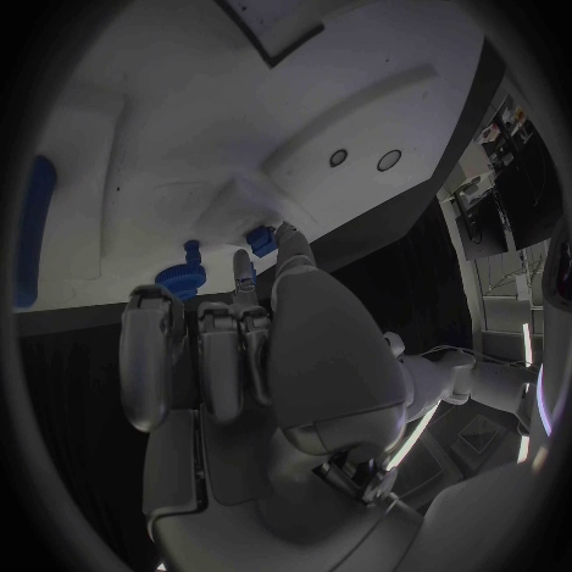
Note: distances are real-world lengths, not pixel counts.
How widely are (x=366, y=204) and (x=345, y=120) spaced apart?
12.7 cm

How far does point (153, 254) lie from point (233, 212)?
0.082 m

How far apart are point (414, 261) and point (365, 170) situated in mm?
1412

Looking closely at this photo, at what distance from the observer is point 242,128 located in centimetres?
6.3

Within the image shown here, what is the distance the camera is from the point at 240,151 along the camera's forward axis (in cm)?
7.4

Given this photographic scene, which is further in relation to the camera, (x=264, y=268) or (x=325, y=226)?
(x=264, y=268)

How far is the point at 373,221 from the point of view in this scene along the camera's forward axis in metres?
0.256

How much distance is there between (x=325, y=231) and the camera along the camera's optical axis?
22.0 centimetres

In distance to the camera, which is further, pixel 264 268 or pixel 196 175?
pixel 264 268

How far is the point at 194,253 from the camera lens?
0.127 meters

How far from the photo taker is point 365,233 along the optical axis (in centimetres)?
31.1

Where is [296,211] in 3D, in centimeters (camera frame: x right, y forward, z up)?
(1.0, 14.5, 5.5)

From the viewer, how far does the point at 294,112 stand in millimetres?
63

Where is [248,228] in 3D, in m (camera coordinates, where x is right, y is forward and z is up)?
(-0.032, 0.133, 0.039)

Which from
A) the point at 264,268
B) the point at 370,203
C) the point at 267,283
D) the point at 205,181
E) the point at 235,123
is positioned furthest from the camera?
the point at 267,283

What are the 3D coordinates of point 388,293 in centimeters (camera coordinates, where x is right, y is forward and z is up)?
(81.7, 116.0, -4.5)

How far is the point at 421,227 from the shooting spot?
3.391ft

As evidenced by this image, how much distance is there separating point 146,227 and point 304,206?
0.403ft

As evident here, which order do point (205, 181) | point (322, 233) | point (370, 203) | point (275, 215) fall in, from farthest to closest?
1. point (322, 233)
2. point (370, 203)
3. point (275, 215)
4. point (205, 181)

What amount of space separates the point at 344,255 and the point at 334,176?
1.227 feet

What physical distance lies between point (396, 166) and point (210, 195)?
0.152 metres

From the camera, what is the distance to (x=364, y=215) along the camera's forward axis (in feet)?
0.706

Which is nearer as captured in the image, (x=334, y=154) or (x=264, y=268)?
(x=334, y=154)
